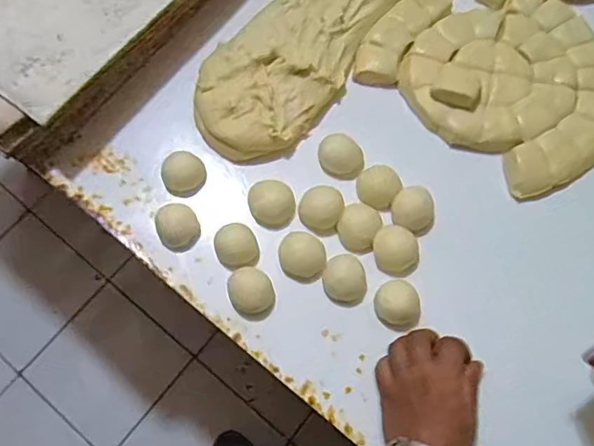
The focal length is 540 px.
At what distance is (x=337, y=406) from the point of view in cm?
54.7

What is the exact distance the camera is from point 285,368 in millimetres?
560

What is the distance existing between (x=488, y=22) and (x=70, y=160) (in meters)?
0.55

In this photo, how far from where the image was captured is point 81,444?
1.28m

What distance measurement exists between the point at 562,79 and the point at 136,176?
1.731ft

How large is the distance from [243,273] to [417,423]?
227 millimetres

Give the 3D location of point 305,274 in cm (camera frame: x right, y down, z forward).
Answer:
(0.9, 5.5, 58.6)

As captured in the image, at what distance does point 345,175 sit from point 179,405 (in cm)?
91.6

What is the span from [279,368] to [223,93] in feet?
1.03

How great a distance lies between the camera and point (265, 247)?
1.954 feet

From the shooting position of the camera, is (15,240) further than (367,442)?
Yes

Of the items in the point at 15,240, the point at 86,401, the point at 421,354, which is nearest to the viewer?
the point at 421,354

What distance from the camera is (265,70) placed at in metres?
0.63

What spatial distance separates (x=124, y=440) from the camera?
1.29m

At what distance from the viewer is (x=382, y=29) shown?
0.68 meters

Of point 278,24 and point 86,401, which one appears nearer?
point 278,24

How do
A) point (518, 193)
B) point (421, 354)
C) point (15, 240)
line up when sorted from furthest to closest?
point (15, 240) > point (518, 193) > point (421, 354)

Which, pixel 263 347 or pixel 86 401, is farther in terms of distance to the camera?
pixel 86 401

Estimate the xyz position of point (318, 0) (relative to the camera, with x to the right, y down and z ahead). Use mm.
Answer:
(26, -278, 669)

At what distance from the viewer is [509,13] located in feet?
2.28

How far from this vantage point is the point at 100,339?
1369 mm

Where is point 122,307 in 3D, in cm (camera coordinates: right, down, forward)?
(-45.6, 22.1, 139.7)

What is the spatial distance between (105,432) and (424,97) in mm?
1105
